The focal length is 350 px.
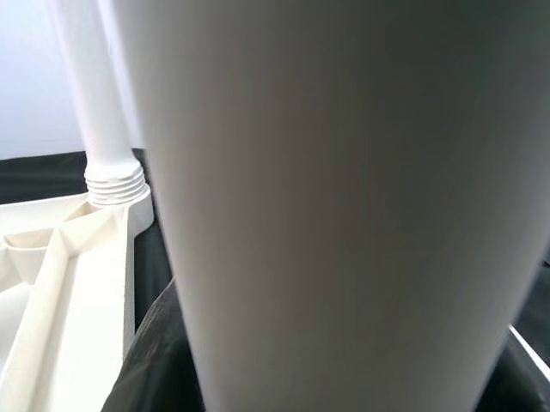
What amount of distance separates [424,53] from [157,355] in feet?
0.20

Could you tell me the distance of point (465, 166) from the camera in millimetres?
41

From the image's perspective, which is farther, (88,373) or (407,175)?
(88,373)

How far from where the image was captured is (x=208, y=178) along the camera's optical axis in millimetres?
47

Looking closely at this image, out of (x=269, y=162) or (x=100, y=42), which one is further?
(x=100, y=42)

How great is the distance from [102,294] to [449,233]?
282mm

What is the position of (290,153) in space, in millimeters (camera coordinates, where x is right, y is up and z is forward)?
(2, 6, 42)

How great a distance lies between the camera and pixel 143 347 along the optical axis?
0.06 metres

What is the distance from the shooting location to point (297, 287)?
0.05m

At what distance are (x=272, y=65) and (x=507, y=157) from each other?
1.19 inches

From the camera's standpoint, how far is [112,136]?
0.33m

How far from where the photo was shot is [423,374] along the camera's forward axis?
58mm

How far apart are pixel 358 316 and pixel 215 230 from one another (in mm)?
25

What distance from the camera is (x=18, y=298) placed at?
0.28 metres

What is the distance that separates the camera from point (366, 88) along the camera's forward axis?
3.8cm

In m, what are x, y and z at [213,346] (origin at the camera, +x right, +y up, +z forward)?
(-0.011, -0.025, 0.061)

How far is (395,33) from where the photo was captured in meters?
0.04

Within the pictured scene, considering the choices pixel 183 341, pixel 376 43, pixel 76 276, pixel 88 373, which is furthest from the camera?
pixel 76 276

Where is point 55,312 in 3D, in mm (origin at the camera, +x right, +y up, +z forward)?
(-163, -81, 254)

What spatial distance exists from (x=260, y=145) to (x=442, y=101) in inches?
0.83

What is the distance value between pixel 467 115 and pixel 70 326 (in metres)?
0.28

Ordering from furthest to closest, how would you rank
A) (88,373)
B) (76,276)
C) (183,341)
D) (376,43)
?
(76,276)
(88,373)
(183,341)
(376,43)
